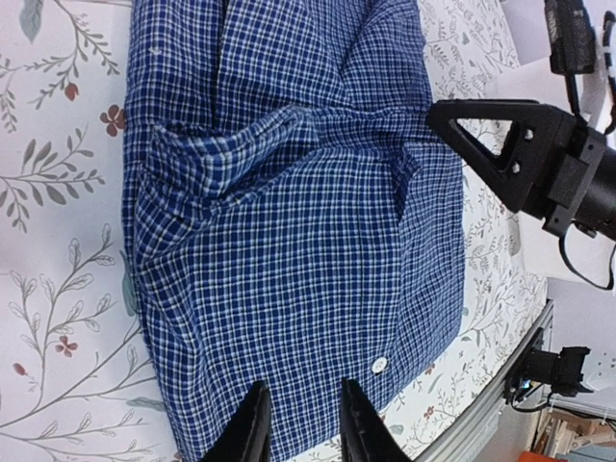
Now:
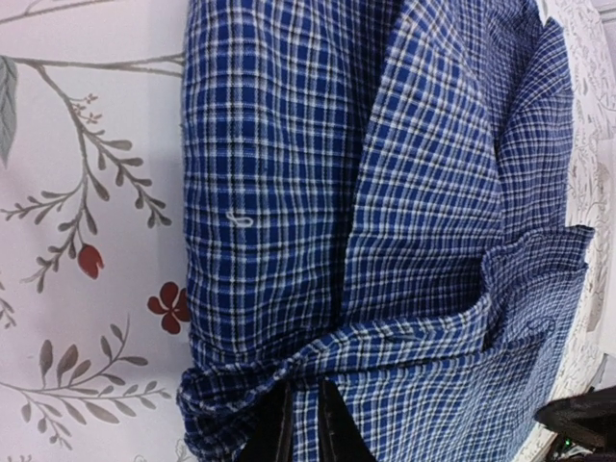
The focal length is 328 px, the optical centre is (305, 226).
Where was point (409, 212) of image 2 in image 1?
[258, 66]
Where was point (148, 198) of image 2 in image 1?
[109, 61]
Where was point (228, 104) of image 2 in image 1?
[153, 7]
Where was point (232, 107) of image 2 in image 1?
[155, 7]
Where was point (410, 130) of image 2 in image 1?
[251, 19]
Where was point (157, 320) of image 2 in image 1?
[103, 127]
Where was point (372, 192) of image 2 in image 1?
[230, 51]
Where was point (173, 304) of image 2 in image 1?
[115, 118]
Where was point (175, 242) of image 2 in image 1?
[120, 83]
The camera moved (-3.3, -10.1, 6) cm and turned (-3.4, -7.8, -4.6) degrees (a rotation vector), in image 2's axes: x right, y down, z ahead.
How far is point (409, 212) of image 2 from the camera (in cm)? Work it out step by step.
In image 1: (258, 66)
Lens distortion: too large to triangulate
Depth by eye ~ 11.4 cm
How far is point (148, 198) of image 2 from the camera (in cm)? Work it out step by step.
In image 1: (109, 61)
Lens distortion: too large to triangulate
Depth by eye ~ 9.4 cm
